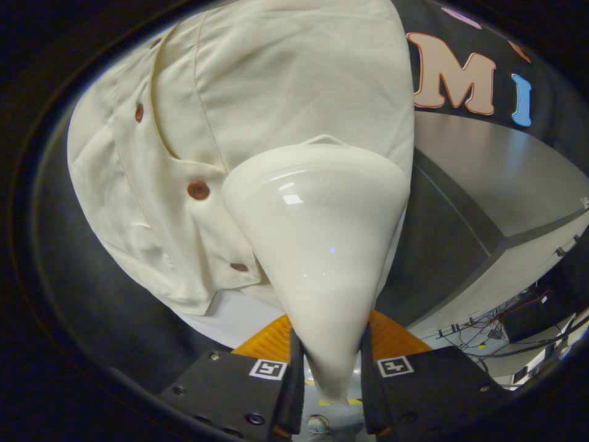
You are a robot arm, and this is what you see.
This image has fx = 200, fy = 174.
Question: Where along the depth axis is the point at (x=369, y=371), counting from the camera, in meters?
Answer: 0.056

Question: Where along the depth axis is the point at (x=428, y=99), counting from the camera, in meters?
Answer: 0.319

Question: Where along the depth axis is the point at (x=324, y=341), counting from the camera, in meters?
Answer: 0.088

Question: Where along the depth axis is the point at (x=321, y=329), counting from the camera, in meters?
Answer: 0.091

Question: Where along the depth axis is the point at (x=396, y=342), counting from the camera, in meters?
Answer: 0.075

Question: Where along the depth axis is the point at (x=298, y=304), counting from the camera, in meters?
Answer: 0.100

